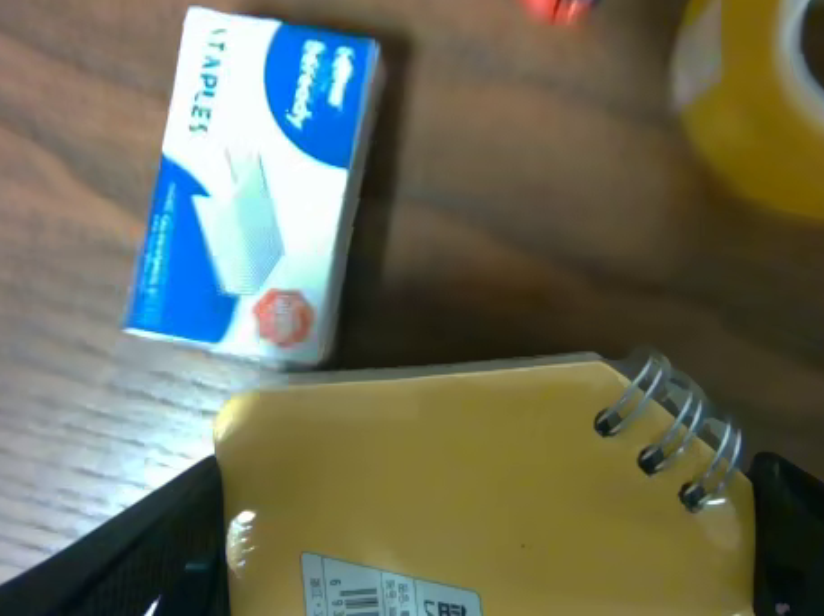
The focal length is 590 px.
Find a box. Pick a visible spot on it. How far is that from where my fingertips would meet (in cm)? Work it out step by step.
Where the fingertips would meet: pixel (483, 503), depth ≈ 9.5 cm
Box: pixel (240, 267), depth ≈ 8.8 cm
Ahead = object depth - fingertip depth = 8.8 - 9.5 = -0.7 cm
Right of the fingertips ≈ -3.7 cm
Down from the fingertips ≈ -3.8 cm
Straight-line distance = √(ahead² + right² + down²) = √((-0.7)² + (-3.7)² + (-3.8)²) = 5.3 cm
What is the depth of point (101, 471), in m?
0.104
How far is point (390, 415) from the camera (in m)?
0.079
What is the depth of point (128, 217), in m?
0.104
